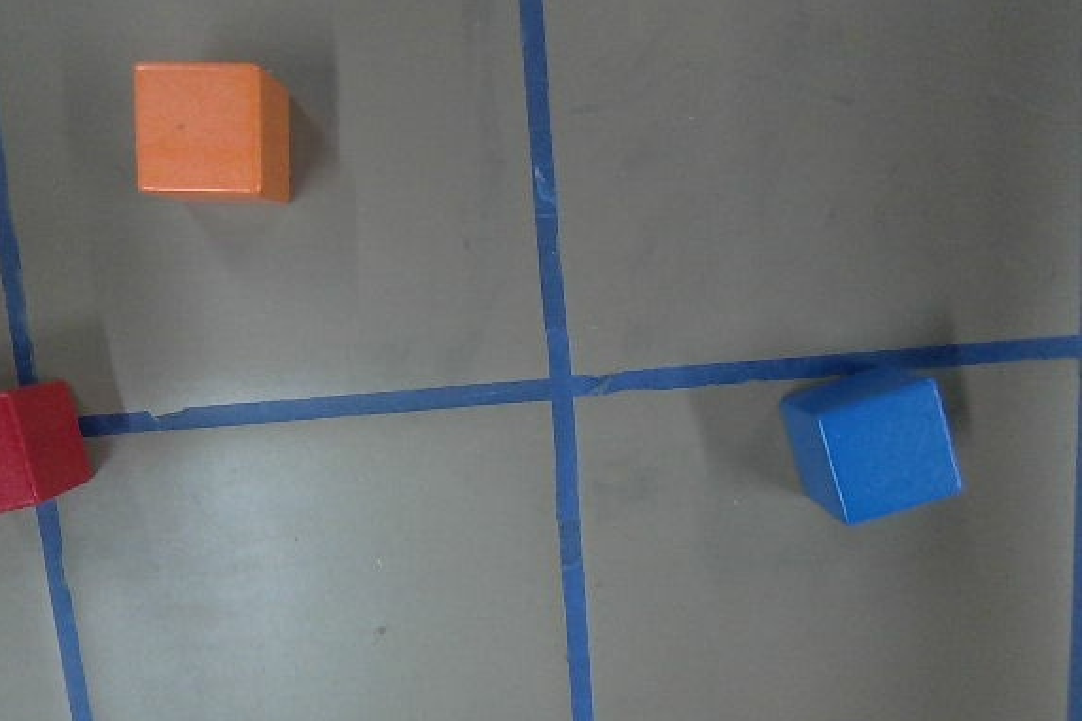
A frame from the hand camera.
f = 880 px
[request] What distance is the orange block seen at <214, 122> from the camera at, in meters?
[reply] In camera coordinates, the orange block seen at <214, 122> has a depth of 0.334 m.
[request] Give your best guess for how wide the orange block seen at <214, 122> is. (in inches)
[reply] Measured across, the orange block seen at <214, 122> comes to 2.4 in.
